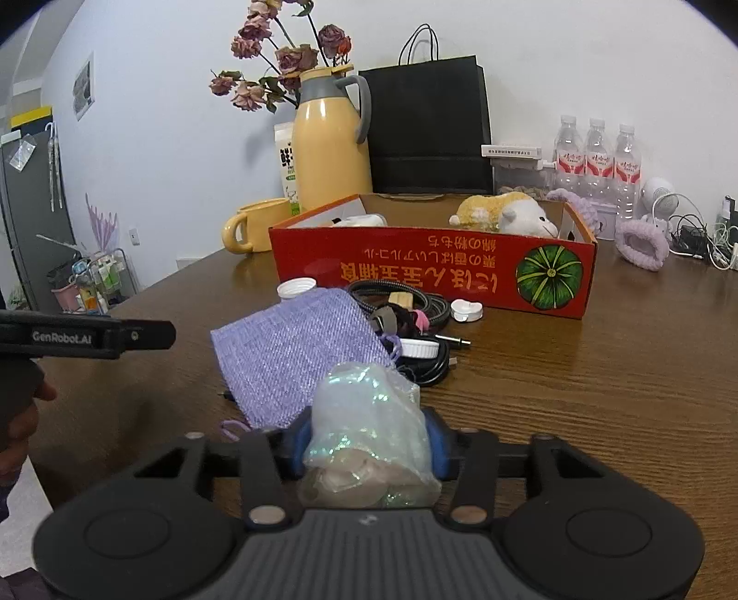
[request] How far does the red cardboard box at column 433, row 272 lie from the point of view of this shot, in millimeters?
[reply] Approx. 297 mm.
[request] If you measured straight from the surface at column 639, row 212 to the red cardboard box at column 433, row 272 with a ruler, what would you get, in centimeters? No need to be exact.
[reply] Approx. 55 cm.
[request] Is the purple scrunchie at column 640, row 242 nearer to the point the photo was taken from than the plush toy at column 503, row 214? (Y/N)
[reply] N.
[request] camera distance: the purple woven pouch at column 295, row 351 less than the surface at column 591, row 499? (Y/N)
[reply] N.
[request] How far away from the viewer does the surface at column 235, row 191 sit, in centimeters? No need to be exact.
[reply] Approx. 95 cm.
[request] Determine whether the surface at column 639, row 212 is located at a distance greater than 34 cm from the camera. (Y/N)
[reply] Y.
